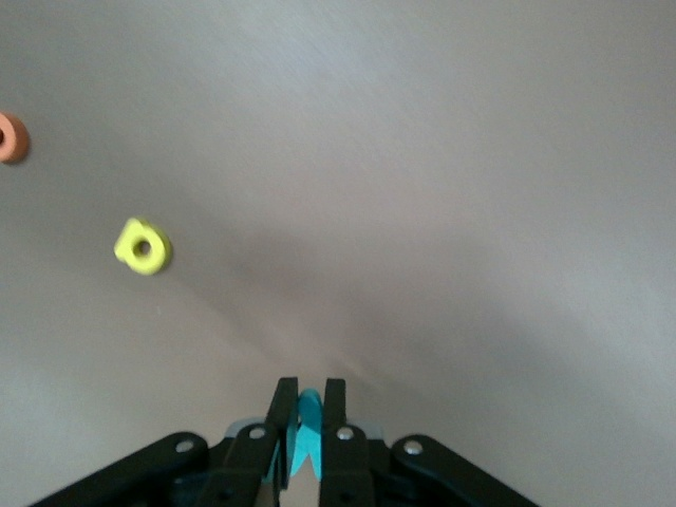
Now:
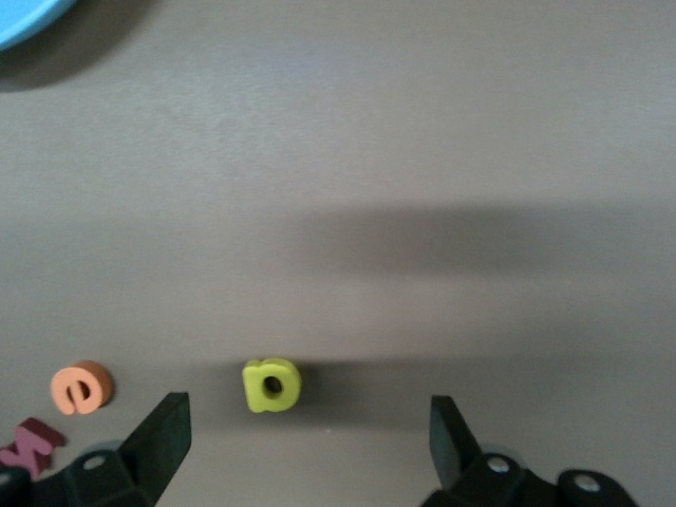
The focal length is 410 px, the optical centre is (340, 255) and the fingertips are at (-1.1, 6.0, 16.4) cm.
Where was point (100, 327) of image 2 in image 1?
[48, 104]
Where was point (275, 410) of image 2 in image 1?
[133, 267]
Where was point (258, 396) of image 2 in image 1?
[126, 247]
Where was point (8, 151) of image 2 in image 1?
out of view
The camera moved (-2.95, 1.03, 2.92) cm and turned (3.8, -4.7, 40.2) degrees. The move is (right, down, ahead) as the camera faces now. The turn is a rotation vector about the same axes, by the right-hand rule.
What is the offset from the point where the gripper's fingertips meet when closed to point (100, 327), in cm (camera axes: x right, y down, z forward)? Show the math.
Same point in image 1: (48, 104)
Lens distortion: small, but there's too little parallax to triangulate reliably
Depth by eye ≈ 19.6 cm
Right of the camera = (x - centre x) * depth / focal length = (100 - 340) * 19.6 / 410 = -11.5 cm
Down from the camera = (y - centre y) * depth / focal length = (327 - 255) * 19.6 / 410 = 3.4 cm
Offset = (right, down, depth) - fingertips = (-11.5, 3.4, 19.6) - (-1.1, 6.0, 16.4) = (-10.4, -2.6, 3.2) cm
If I closed now, would that point be between the fingertips? no
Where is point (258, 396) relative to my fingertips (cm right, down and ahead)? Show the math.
Same point in image 1: (126, 247)
Lens distortion: small
Corrected for the turn = (126, 247) rotated by (-3.8, 4.7, -40.2) degrees = (215, 398)
Shift in x = 215 - 258 = -43 px
Pixels from centre = 215 - 340 = -125 px
Depth = (focal length * move right - pixels from centre * move ahead) / shift = (410 * (-2.95) - (-125) * 2.92) / (-43) = (-1209.5 - (-365)) / (-43) = -844.5 / (-43) = 19.6 cm
Right of the camera = (x - centre x) * depth / focal length = (258 - 340) * 19.6 / 410 = -3.9 cm
Down from the camera = (y - centre y) * depth / focal length = (396 - 255) * 19.6 / 410 = 6.7 cm
Offset = (right, down, depth) - fingertips = (-3.9, 6.7, 19.6) - (-1.1, 6.0, 16.4) = (-2.8, 0.7, 3.2) cm
If I closed now, would that point be between the fingertips? no
